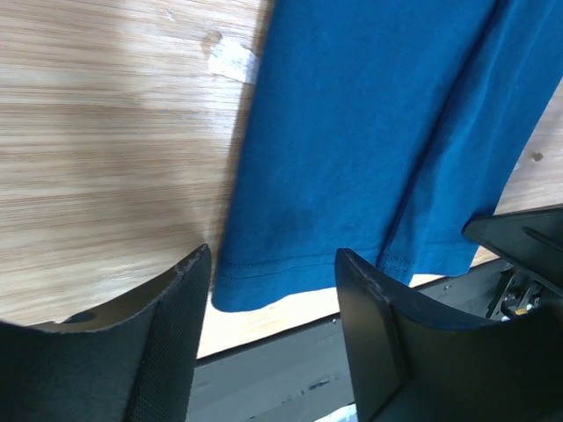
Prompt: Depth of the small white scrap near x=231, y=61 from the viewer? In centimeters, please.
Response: It's about 11.9 centimeters away.

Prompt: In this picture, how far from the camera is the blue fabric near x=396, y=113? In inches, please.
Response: I'd estimate 6.4 inches.

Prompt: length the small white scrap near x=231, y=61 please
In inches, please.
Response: Probably 0.7 inches.

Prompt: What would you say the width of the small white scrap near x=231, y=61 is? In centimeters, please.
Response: 1.2 centimeters

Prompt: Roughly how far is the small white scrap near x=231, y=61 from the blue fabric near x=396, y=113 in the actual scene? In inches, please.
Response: Just about 3.3 inches.

